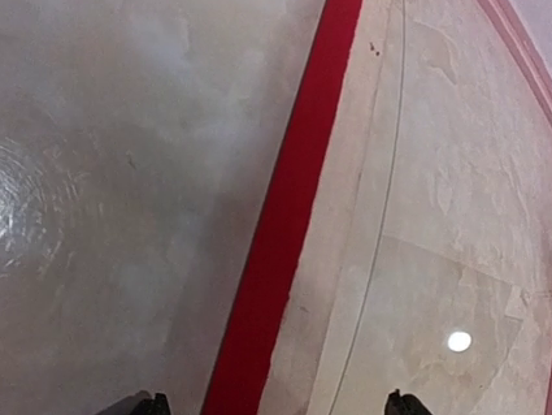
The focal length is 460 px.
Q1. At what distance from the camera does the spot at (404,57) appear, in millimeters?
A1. 196 mm

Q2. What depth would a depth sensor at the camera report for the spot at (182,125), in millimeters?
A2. 114 mm

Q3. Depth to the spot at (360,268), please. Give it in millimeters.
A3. 155 mm

